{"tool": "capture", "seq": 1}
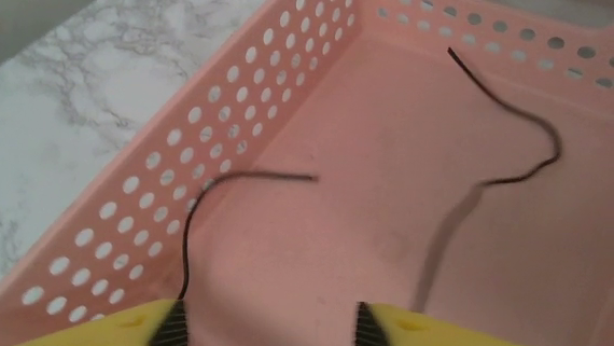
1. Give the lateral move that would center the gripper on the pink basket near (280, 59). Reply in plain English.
It's 4 millimeters to the right.
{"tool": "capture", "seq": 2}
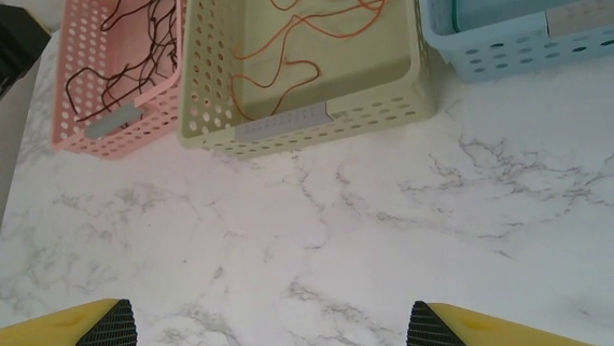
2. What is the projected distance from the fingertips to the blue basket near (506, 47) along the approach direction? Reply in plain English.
It's 205 millimeters.
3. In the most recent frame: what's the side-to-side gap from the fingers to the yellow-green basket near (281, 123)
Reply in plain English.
Roughly 7 millimeters to the right.
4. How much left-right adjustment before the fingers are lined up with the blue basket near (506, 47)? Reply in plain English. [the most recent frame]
For the blue basket near (506, 47): 148 millimeters to the right.
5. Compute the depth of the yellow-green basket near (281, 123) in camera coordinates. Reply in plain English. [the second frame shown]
It's 312 millimeters away.
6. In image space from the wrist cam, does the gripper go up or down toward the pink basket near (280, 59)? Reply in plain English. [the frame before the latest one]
Camera frame says up.
